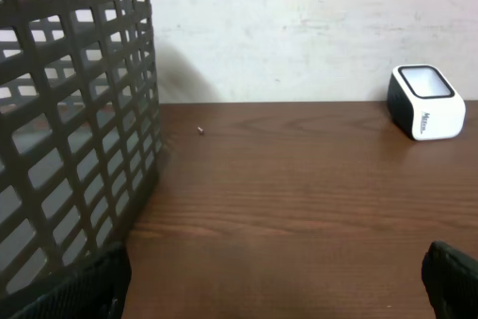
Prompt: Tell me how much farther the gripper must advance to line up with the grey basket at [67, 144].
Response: 9.7cm.

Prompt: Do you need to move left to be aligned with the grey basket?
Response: Yes.

